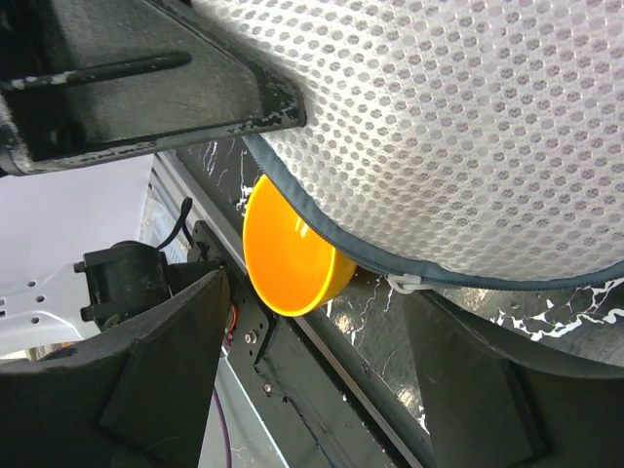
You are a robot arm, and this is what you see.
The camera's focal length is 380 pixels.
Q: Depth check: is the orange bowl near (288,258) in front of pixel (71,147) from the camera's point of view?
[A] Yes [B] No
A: [B]
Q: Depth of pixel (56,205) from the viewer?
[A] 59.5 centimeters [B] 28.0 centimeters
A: [A]
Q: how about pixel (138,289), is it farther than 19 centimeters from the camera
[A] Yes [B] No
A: [A]
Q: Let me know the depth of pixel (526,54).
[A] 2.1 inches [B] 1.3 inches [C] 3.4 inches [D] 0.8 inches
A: [C]
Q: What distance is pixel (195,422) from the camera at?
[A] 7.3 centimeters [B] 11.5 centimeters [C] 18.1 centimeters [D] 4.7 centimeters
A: [B]
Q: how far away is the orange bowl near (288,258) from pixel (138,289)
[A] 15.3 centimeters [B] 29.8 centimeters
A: [A]
